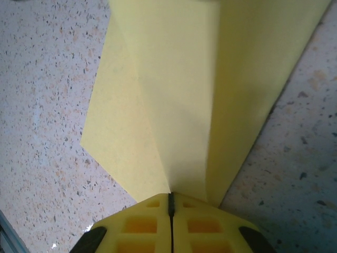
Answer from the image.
camera range to the spot at (275, 229)	71 millimeters
camera distance the spot at (5, 145) minus the spot at (248, 197)	158 millimeters
the speckled counter at (42, 79) / the spot at (248, 197) distance	175 millimeters
estimated depth of the speckled counter at (42, 79)	168 millimeters
estimated depth of the spot at (257, 132)	72 millimeters
sensor-to-spot at (178, 182) distance	95 millimeters
sensor-to-spot at (6, 159) distance	235 millimeters
